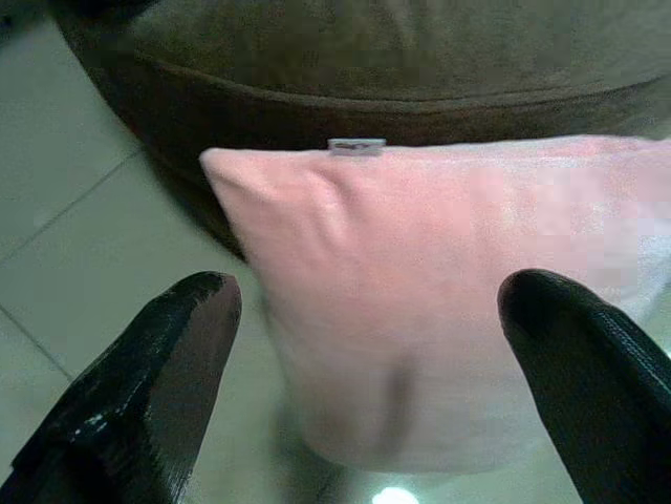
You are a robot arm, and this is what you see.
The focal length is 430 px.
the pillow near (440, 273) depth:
0.224 metres.
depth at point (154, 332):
0.070 metres.
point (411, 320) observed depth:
0.236 metres.
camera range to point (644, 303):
0.224 metres.
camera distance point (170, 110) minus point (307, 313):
0.064 metres.
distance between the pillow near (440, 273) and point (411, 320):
0.032 metres.
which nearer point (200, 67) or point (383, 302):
Point (383, 302).
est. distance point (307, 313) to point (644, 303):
0.183 metres.
